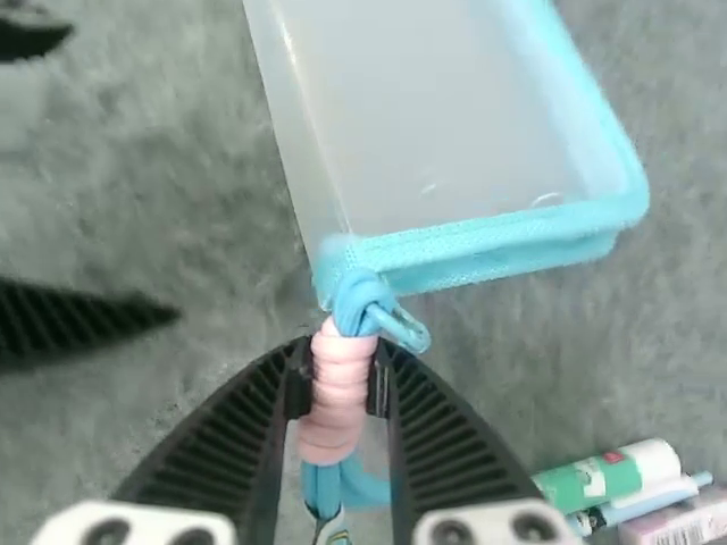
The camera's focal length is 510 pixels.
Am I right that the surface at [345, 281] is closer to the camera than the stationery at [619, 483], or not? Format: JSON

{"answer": true}

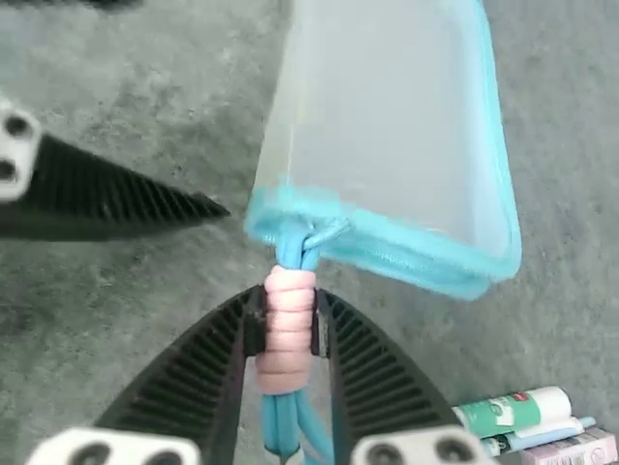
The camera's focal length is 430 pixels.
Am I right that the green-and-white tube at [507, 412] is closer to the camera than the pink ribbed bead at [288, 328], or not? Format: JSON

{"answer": false}

